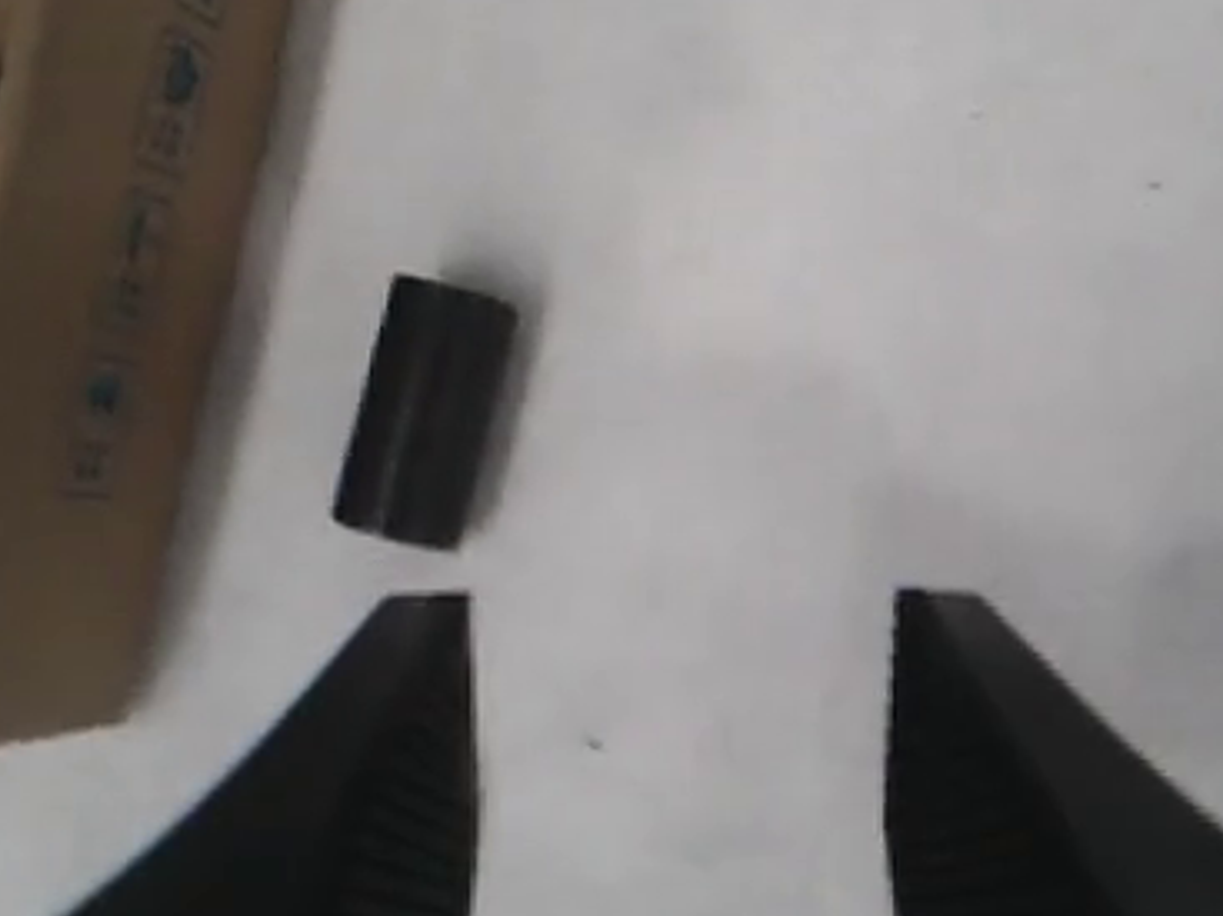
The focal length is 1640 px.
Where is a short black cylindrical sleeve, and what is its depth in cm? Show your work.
Pixel: (421, 411)
Opposite edges: (395, 541), (461, 286)
Size in pixels = sqrt((461 - 395)^2 + (541 - 286)^2) = 263 px
Physical size: about 3.4 cm
Distance = focal length * physical size / size in pixels = 1640 * 3.4 / 263 = 21.2 cm
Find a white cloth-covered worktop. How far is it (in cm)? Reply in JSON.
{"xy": [1194, 51], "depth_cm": 20.6}
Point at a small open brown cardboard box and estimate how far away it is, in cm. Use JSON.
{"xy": [164, 218], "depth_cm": 22.1}
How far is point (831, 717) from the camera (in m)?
0.205
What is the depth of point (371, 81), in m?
0.240
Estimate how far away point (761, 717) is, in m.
0.208
